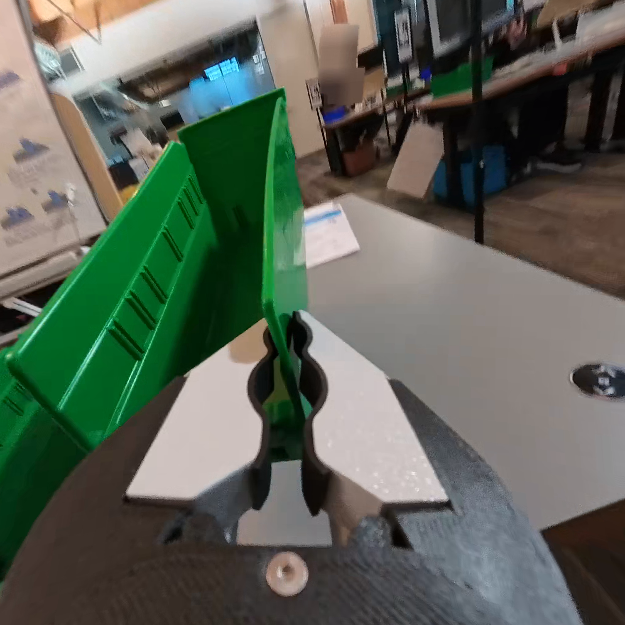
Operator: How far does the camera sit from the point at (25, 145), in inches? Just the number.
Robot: 18.2
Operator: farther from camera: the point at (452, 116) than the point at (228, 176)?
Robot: Yes.
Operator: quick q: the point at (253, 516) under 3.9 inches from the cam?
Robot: No.
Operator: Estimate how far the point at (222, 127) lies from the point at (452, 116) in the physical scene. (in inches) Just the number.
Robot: 96.6
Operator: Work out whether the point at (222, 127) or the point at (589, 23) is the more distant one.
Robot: point at (589, 23)
